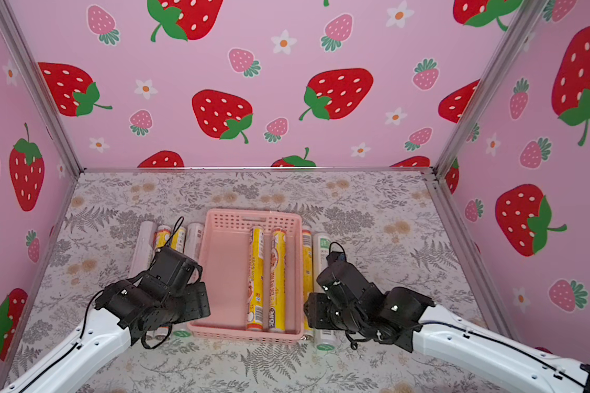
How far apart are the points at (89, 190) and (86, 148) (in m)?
0.132
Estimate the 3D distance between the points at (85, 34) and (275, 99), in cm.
51.4
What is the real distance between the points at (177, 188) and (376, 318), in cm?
77.2
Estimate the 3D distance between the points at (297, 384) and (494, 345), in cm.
45.0
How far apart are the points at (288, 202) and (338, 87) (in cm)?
35.6
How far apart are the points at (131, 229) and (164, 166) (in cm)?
27.5
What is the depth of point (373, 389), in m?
0.822
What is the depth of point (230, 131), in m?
1.161
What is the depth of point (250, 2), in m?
0.884
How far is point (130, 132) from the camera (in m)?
1.159
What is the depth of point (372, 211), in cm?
114.2
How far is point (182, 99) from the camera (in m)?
1.081
